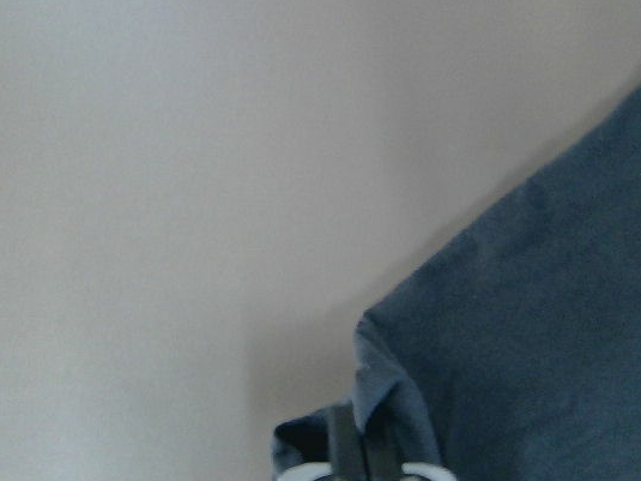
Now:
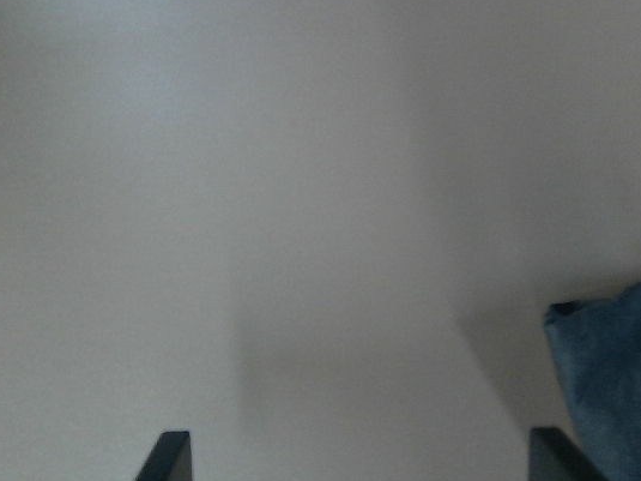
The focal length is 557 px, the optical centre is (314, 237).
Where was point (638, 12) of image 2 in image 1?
out of view
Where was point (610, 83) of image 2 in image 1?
out of view
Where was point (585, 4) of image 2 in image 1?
out of view
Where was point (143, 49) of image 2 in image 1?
out of view
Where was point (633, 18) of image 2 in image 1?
out of view
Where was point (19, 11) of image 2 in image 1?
out of view
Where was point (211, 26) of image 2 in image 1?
out of view
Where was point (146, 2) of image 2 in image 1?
out of view
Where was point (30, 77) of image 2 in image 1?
out of view
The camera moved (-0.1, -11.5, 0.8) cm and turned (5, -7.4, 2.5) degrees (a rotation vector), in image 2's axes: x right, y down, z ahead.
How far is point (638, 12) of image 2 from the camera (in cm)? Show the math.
In image 1: out of view, so can't triangulate
Depth ≈ 23.4 cm
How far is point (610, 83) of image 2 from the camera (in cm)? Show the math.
In image 1: out of view, so can't triangulate
Depth ≈ 22.4 cm
